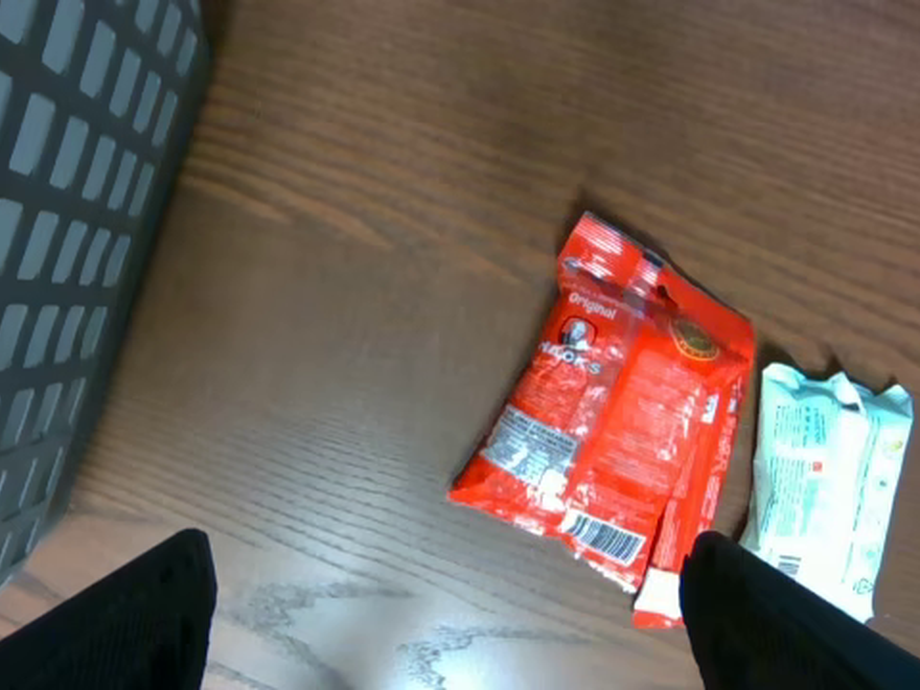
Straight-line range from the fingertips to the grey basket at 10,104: 0.195 m.
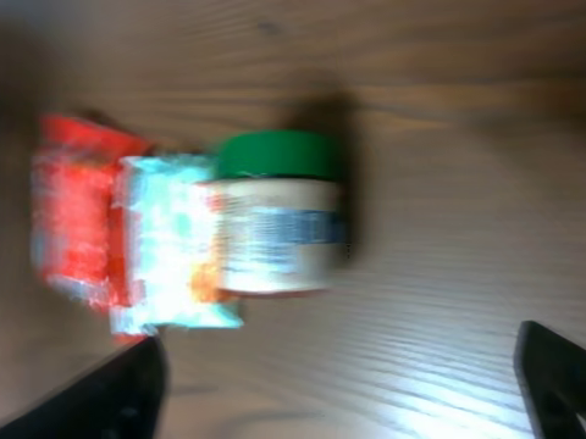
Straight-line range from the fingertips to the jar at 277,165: 0.125 m.
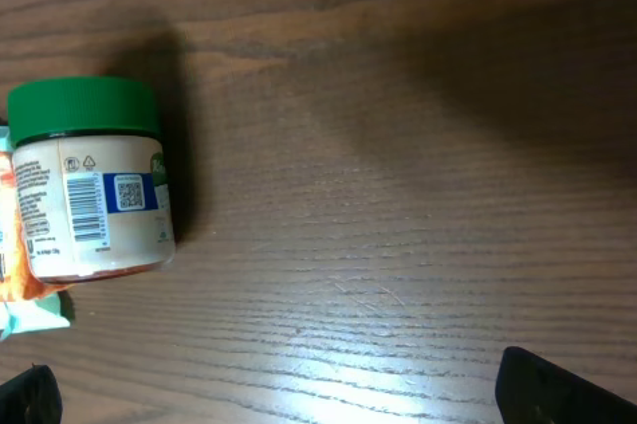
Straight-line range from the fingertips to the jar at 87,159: 0.131 m.
